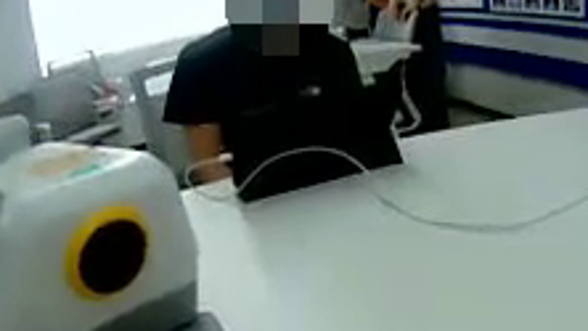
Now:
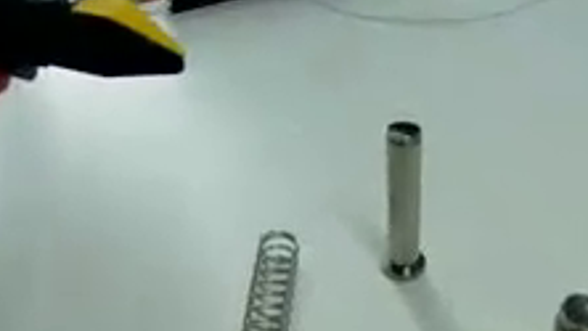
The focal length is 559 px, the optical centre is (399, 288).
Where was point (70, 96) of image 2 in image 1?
hidden
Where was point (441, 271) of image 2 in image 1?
out of view
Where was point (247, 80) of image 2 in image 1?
[336, 304]
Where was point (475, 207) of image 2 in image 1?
out of view
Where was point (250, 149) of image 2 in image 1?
out of view
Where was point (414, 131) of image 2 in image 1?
out of view
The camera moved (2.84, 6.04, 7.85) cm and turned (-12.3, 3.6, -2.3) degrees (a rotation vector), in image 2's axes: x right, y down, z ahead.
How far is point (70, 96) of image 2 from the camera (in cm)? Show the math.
Same point in image 1: hidden, so can't triangulate
Depth ≈ 38.2 cm
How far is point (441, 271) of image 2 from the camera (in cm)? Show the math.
Same point in image 1: out of view, so can't triangulate
Depth ≈ 21.1 cm
